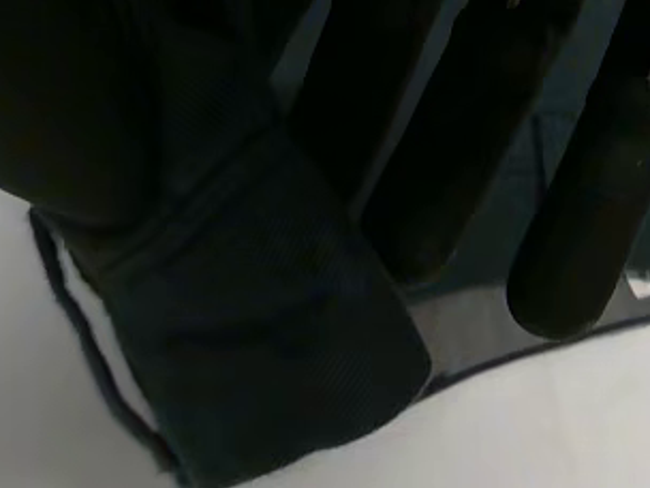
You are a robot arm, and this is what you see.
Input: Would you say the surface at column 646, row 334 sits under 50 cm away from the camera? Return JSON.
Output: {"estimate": true}
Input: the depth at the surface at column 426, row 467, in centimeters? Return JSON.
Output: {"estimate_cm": 26.2}
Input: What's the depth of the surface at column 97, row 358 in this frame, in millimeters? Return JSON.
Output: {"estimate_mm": 225}
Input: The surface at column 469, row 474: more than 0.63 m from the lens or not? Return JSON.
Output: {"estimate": false}
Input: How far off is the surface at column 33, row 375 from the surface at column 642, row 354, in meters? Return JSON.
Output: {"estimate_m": 0.219}
